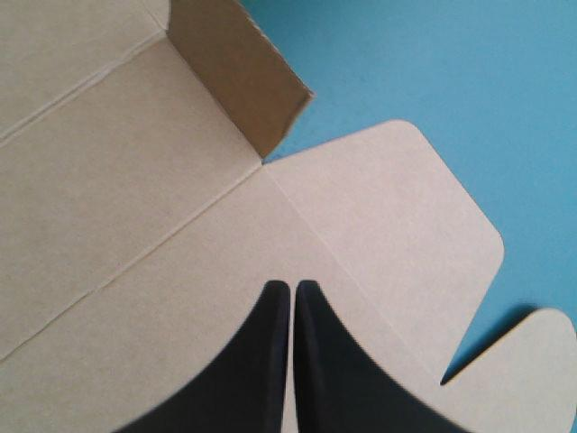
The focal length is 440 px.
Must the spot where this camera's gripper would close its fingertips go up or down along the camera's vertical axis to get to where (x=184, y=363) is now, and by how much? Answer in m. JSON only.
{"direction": "down", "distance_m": 0.064}

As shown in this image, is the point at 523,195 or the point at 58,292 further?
the point at 523,195

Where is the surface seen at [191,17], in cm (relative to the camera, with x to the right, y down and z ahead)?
(-4.9, -9.2, 23.1)

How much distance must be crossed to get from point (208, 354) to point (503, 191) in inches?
8.65

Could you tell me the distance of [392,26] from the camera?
0.974 ft

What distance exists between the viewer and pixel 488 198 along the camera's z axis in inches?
11.93

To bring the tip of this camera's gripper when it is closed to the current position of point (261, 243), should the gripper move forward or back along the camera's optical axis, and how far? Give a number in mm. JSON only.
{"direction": "forward", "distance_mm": 147}

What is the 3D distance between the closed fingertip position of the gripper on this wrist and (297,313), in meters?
0.023

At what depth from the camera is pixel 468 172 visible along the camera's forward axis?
301 mm

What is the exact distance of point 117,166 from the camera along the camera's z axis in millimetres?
256

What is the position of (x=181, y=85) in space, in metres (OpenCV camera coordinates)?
(-0.063, -0.066, 0.267)

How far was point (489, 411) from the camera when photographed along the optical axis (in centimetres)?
29.3

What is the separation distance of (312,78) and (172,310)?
0.539 ft

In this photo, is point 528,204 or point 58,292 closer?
point 58,292

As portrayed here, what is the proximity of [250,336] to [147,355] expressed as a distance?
19.0 cm

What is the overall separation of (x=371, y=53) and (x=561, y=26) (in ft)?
0.486

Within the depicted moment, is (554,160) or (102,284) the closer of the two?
(102,284)

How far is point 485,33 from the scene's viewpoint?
0.311 metres

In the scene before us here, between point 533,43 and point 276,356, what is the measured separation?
1.066 feet

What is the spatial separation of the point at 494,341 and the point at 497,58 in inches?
7.57

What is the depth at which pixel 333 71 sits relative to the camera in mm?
286

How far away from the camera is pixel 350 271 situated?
0.916ft

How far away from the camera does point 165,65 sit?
0.266m

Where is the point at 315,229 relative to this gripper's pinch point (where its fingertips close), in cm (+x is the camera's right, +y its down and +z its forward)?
(1.7, -1.1, 15.4)

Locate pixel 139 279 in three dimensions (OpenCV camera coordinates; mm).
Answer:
(-84, 48, 254)
